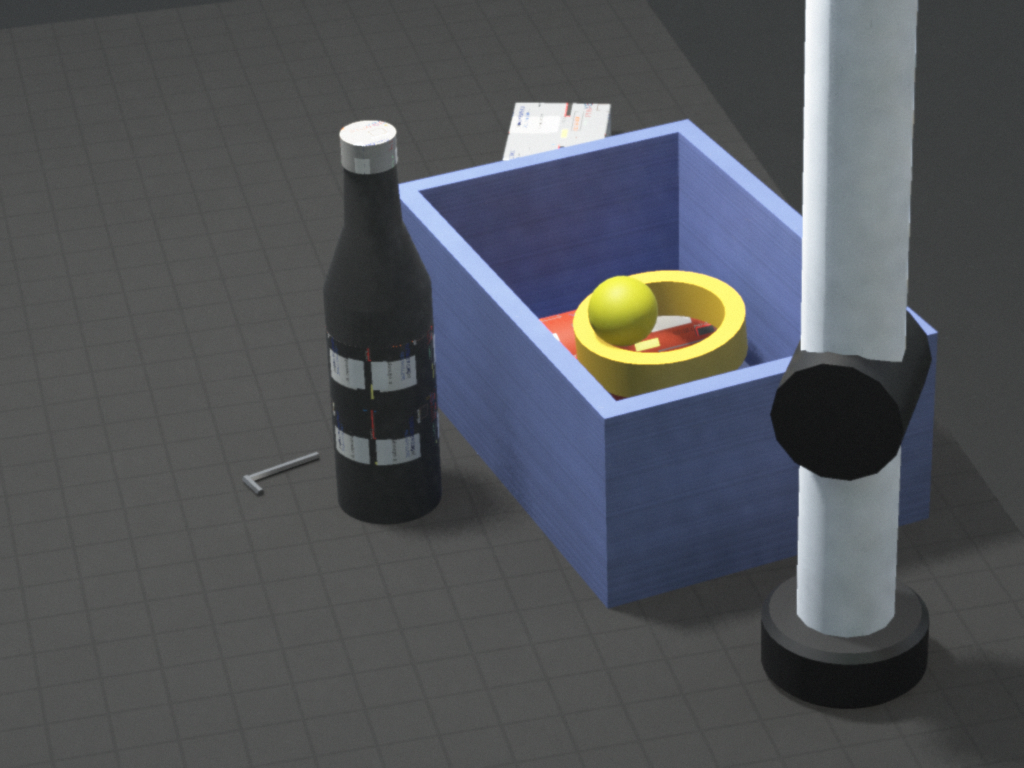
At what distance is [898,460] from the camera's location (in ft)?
4.976

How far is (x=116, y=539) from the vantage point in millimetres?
1715

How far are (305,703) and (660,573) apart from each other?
21.0cm

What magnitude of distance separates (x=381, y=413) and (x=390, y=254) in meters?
0.094

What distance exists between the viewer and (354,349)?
5.462 ft

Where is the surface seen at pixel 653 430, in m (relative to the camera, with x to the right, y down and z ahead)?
(0.074, 0.024, 1.598)

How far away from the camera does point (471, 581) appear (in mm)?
1668

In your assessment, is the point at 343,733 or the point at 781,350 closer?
the point at 343,733

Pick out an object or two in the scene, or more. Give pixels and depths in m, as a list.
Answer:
- hex key (277, 470): 1.768 m
- ball (622, 311): 1.700 m

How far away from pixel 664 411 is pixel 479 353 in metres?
0.177

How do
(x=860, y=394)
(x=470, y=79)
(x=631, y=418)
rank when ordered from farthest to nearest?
(x=470, y=79)
(x=631, y=418)
(x=860, y=394)

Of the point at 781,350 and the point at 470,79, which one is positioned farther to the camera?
the point at 470,79

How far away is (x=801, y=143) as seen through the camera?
12.096 feet

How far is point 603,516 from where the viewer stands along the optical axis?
1.615 meters

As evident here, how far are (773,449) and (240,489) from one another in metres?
0.322

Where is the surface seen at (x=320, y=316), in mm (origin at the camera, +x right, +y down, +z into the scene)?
(-122, -43, 1930)

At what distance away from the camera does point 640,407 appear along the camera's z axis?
1590 millimetres

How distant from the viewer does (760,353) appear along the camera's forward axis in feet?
6.022
